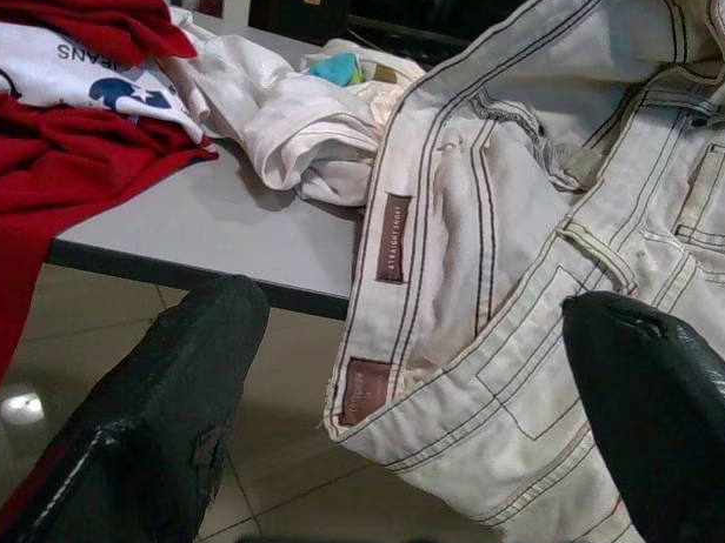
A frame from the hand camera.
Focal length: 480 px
<question>What's the camera's distance to the point at (619, 261)? [centimeters] Just the number.</question>
<answer>27.6</answer>
<question>Tell me the distance between the point at (194, 330) and the point at (590, 371). [centimeters] Just the number.</question>
<answer>7.0</answer>
<question>Determine whether the point at (614, 335) or the point at (706, 470) is closer to the camera.</question>
<answer>point at (706, 470)</answer>
